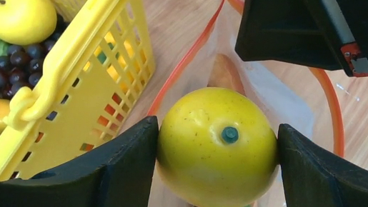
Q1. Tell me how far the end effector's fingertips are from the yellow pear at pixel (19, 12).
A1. 0.322 m

